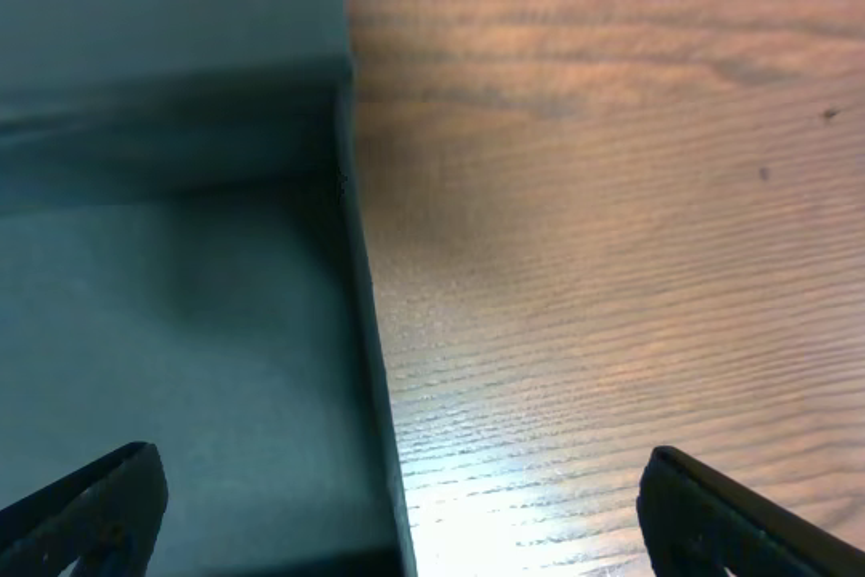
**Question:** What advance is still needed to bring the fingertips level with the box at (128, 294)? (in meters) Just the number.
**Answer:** 0.096

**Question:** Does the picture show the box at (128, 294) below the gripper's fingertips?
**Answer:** no

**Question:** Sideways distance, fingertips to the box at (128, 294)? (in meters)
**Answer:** left: 0.097

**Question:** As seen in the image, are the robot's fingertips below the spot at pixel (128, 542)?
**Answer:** no

